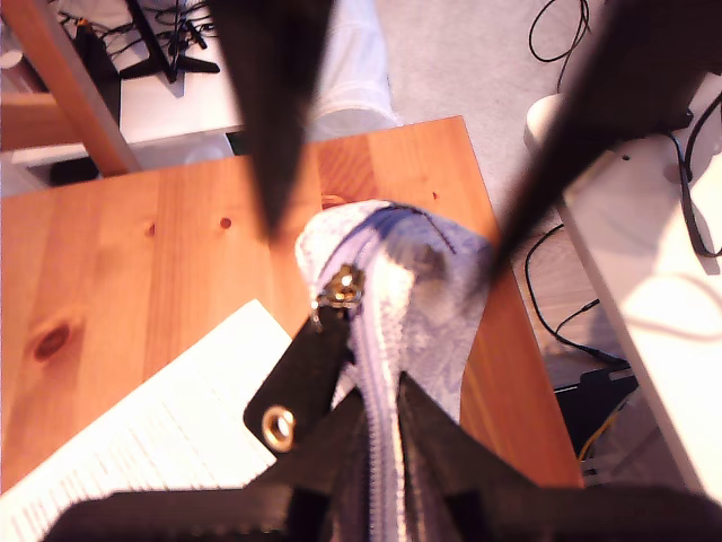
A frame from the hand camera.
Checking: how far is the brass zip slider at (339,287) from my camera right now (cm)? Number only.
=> 11.8
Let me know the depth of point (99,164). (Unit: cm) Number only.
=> 53.5
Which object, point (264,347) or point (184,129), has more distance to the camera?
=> point (184,129)
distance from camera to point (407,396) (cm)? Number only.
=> 11.4
